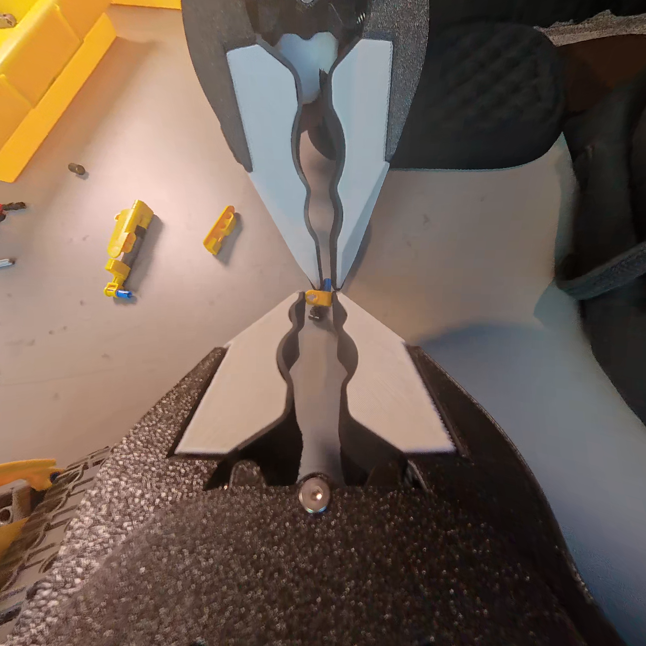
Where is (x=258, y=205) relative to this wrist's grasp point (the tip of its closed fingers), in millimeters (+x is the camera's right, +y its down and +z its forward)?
(-48, -73, 50)

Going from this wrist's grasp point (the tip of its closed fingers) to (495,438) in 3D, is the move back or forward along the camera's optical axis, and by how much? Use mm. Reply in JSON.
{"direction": "back", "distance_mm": 86}

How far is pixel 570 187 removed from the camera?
0.185 m

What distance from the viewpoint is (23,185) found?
22.8 cm

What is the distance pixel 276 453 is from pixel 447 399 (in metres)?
0.050

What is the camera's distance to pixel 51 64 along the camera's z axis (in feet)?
0.707

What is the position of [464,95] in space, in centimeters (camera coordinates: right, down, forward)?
(9.9, -15.9, 18.9)

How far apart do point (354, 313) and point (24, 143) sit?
1.042 feet

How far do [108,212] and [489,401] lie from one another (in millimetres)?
300

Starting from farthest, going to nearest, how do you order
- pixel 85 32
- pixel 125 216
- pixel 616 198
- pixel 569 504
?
pixel 85 32 > pixel 125 216 > pixel 616 198 > pixel 569 504

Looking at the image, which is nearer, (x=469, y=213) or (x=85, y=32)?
(x=469, y=213)

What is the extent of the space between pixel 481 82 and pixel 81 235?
0.315 m

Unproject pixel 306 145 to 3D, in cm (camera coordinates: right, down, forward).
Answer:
(-1.3, -14.1, 21.5)

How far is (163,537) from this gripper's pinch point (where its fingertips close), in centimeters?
12.1

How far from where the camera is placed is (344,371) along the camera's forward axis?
16.4cm

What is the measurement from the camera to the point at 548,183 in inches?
7.36

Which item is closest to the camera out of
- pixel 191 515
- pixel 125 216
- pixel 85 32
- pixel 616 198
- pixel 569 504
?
pixel 191 515

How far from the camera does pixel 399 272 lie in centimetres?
17.9

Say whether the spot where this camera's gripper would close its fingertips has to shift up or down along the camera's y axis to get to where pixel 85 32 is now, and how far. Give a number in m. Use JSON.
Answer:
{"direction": "up", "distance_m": 0.234}

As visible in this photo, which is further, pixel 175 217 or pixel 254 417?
pixel 175 217

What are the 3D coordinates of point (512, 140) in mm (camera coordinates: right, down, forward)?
(127, -122, 182)

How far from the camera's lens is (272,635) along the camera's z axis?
37 mm

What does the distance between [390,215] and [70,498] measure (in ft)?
0.737

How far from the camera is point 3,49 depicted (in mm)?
193

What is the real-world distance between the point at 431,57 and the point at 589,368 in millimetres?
241

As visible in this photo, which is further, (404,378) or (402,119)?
(402,119)

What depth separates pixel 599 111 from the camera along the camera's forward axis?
18.3cm
